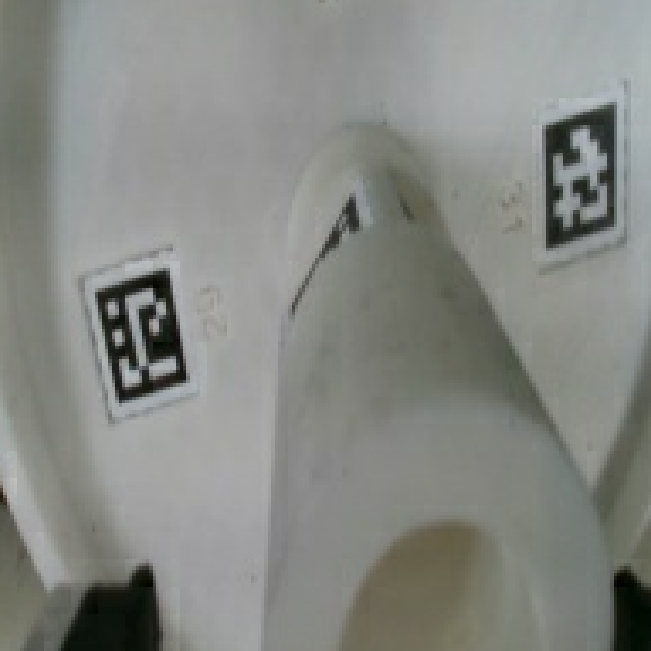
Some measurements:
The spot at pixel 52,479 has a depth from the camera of 15.4cm.
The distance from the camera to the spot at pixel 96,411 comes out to 15.7cm.
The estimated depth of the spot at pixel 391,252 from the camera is 8.4cm.
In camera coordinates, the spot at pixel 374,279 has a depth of 7.9cm.
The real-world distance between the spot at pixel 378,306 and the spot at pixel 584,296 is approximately 10.6cm.
